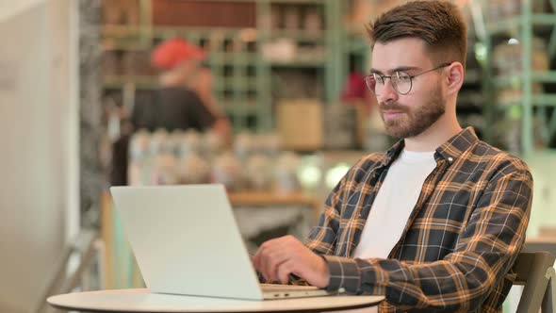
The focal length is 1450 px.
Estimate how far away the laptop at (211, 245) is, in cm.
230.9
